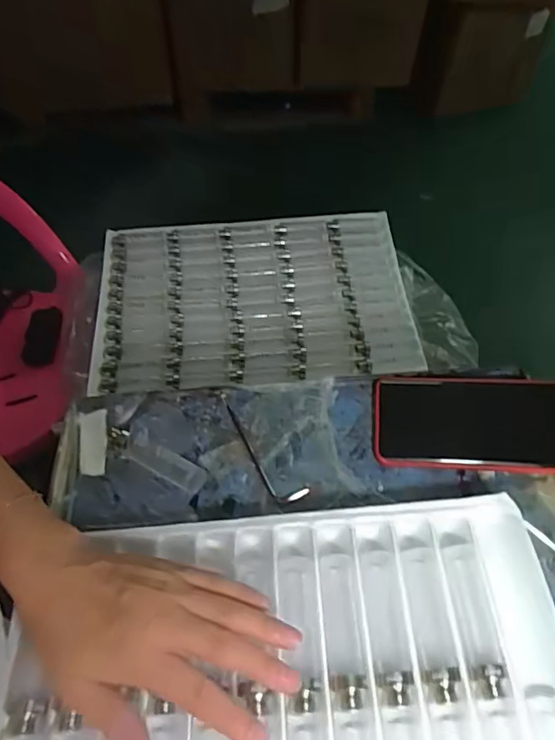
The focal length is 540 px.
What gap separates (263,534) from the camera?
37.7 centimetres

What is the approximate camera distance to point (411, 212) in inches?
46.19

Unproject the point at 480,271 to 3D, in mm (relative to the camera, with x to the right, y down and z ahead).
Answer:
(461, -225, 1209)

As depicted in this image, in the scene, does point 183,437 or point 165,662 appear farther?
point 183,437

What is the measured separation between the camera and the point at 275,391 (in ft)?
1.506

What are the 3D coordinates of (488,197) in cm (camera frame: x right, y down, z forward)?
(42.9, -35.0, 107.5)

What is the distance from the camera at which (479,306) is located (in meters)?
1.257

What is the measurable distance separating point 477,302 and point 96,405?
1.027 meters

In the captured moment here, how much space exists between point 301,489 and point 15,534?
19.9 centimetres

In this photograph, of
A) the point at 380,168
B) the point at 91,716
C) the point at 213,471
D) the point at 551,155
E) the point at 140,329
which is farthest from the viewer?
the point at 380,168

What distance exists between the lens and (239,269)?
34.12 inches

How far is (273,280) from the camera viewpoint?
85.6cm

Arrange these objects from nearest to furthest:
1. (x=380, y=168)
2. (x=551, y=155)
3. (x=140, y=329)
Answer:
(x=140, y=329) < (x=551, y=155) < (x=380, y=168)

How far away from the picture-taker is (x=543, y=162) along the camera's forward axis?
962mm

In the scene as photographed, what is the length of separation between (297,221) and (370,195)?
1.134 feet

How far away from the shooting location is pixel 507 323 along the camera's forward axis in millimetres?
1258

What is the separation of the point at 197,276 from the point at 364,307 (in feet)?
0.887

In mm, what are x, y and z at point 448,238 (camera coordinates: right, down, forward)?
(382, -293, 1185)

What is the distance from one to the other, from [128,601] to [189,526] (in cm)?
8.4

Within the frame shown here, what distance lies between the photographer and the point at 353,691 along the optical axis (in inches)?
12.28

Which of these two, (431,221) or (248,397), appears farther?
(431,221)

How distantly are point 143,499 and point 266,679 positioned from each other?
0.173m

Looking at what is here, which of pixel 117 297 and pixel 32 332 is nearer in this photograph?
pixel 117 297
